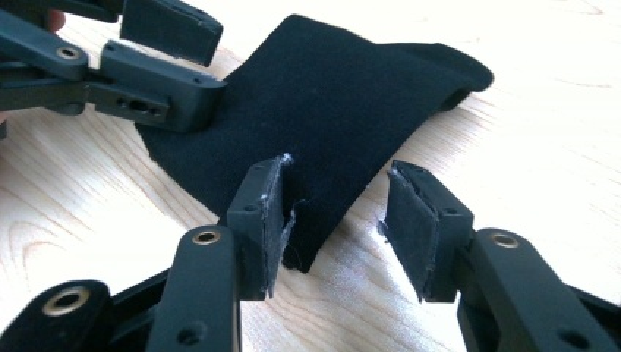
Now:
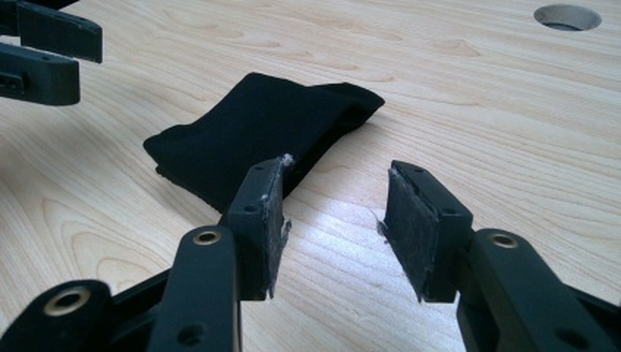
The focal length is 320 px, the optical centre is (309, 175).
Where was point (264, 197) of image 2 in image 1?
on the gripper
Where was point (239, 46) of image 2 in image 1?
out of view
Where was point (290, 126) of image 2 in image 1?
[362, 111]
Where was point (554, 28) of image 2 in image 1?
out of view
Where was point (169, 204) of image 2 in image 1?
[170, 209]
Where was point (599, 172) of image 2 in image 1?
out of view
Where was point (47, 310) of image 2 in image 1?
on the gripper
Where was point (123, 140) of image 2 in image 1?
hidden
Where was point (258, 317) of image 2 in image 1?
out of view
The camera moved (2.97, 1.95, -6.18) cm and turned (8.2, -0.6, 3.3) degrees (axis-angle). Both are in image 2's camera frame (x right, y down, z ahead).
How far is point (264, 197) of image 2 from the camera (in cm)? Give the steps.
In image 1: it moves with the camera, so can't triangulate
Estimated depth ≈ 7.9 cm
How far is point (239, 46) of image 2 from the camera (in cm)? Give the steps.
In image 1: out of view, so can't triangulate
Estimated depth ≈ 31.0 cm
